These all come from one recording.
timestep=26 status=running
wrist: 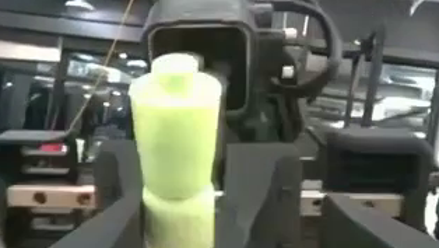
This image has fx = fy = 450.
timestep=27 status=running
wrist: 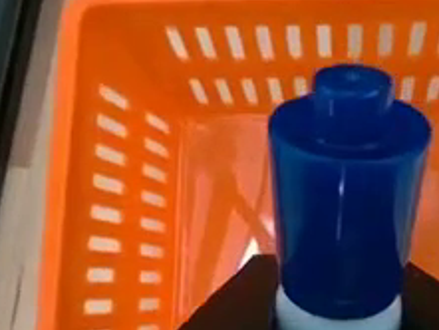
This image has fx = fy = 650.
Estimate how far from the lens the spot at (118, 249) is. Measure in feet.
0.5 ft

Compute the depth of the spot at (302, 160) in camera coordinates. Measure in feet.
0.2 ft

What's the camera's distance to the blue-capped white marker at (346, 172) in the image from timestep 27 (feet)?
0.2 ft

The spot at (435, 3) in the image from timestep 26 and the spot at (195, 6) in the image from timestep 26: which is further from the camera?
the spot at (435, 3) in the image from timestep 26

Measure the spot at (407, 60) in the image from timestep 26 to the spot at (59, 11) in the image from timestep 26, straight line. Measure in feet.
12.5 ft

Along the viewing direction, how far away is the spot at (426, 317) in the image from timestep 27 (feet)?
0.3 ft

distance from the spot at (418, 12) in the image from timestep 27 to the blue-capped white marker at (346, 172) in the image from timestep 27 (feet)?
0.3 ft

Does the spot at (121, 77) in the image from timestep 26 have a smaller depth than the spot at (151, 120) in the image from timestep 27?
nope

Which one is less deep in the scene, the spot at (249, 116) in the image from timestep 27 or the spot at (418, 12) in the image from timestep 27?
the spot at (418, 12) in the image from timestep 27

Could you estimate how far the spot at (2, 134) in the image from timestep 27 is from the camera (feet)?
0.7 ft

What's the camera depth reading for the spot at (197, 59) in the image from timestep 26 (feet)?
0.6 ft

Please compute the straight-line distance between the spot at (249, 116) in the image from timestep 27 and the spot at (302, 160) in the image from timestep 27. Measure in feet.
0.4 ft

